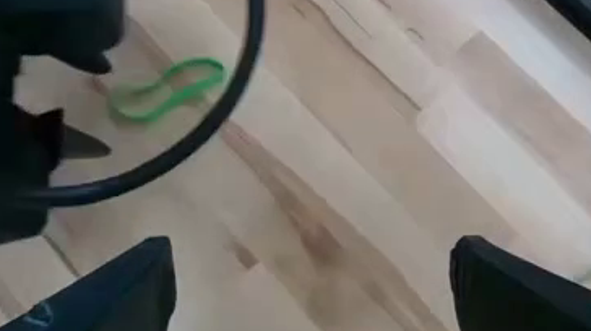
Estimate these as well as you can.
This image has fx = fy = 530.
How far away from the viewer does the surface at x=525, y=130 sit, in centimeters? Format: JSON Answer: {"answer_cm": 35.3}
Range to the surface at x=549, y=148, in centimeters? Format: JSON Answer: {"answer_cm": 35.1}
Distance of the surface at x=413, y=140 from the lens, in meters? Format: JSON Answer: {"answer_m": 0.345}
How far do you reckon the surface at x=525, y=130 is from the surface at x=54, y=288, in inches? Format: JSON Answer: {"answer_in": 12.3}
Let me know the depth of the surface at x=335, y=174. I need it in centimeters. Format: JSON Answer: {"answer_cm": 33.5}
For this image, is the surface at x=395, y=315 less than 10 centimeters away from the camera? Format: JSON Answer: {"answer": false}
